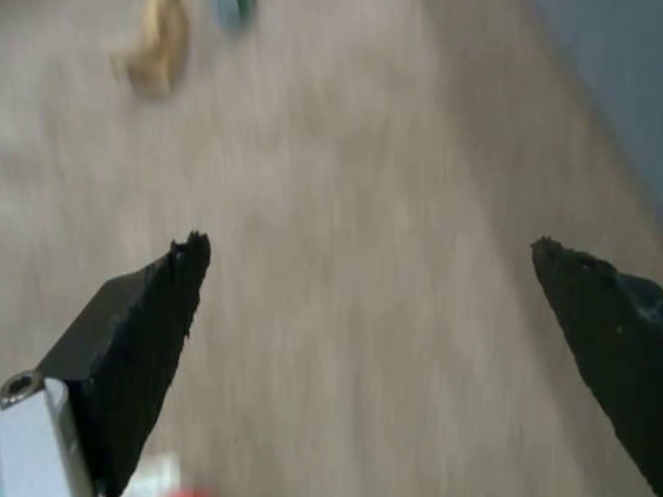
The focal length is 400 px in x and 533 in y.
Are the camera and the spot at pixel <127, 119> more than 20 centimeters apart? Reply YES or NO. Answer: YES
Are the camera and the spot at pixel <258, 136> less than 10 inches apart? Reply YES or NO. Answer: NO
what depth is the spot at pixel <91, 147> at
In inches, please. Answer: About 21.9 inches.
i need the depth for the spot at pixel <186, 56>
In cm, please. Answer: The camera is 61.9 centimeters from the spot at pixel <186, 56>.
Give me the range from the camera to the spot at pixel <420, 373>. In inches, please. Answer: Maybe 13.2 inches.
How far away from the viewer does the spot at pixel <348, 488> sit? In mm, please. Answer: 302 millimeters, roughly.
